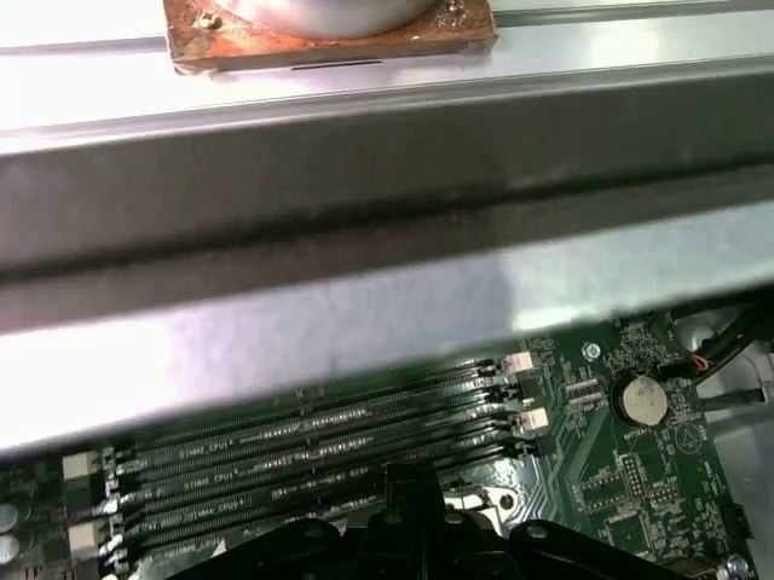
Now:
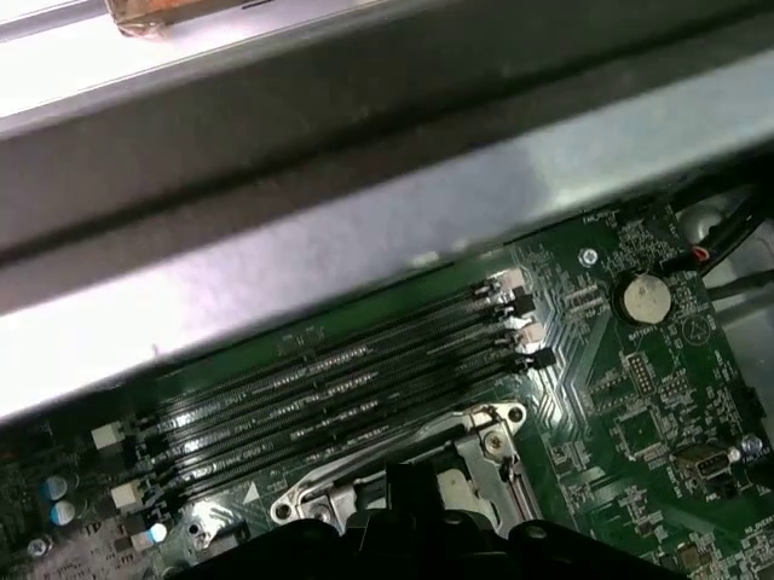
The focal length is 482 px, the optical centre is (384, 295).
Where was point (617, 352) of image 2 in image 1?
[611, 450]
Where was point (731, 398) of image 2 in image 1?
[718, 513]
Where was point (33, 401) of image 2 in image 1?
[193, 400]
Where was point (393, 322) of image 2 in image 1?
[396, 387]
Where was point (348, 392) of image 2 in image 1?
[340, 454]
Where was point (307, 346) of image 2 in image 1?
[306, 400]
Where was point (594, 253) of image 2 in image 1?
[597, 347]
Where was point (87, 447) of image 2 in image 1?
[49, 477]
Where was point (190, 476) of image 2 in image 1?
[156, 525]
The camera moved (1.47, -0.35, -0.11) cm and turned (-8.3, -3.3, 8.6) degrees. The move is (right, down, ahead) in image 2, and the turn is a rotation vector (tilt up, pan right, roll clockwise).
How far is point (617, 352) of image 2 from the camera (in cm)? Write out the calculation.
Same point in image 1: (611, 450)
Lens distortion: small
Corrected for the turn = (611, 450) rotated by (8.3, 3.3, -8.6) degrees = (654, 342)
Disparity in x = 654 - 617 = 37 px
Pixels from centre = 654 - 384 = 270 px
Depth = (focal length * move right - pixels from centre * move ahead) / disparity = (482 * 1.47 - 270 * (-0.11)) / 37 = (708.54 - (-29.7)) / 37 = 738.24 / 37 = 20.0 cm
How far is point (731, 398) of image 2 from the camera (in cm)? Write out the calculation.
Same point in image 1: (718, 513)
Lens distortion: small
Corrected for the turn = (718, 513) rotated by (8.3, 3.3, -8.6) degrees = (768, 388)
Disparity in x = 768 - 731 = 37 px
Pixels from centre = 768 - 384 = 384 px
Depth = (focal length * move right - pixels from centre * move ahead) / disparity = (482 * 1.47 - 384 * (-0.11)) / 37 = (708.54 - (-42.24)) / 37 = 750.78 / 37 = 20.3 cm
